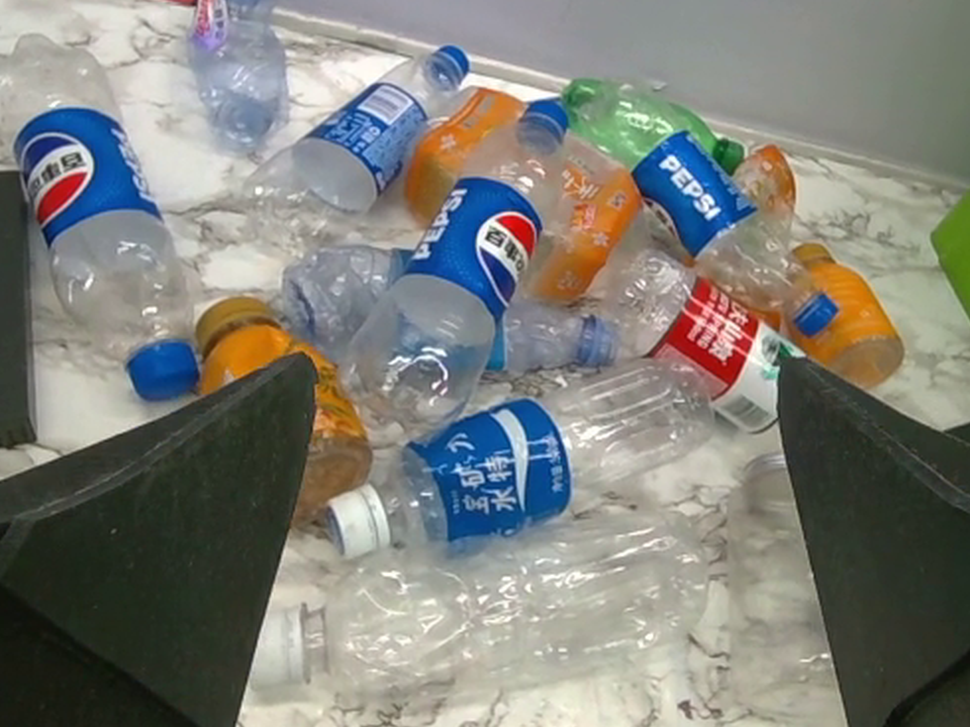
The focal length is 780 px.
Operator: How far in the gripper's pointing direction does the bottle at pixel x=119, y=278 lie beyond the fingertips? Tell me briefly.
Robot: Roughly 169 millimetres.
Operator: In order to align with the blue label at pixel x=74, y=153, should the arm translate left or right? Tell me briefly.
Robot: From what I can see, left.
Operator: In gripper-forward terms, how far away is the blue label at pixel x=74, y=153 from the tips? Tell me briefly.
Robot: 232 millimetres from the fingertips.
Operator: Does the bottle at pixel x=119, y=278 appear on the left or right relative to the tool tip? Tell me briefly.
Robot: Left, as far as I can tell.
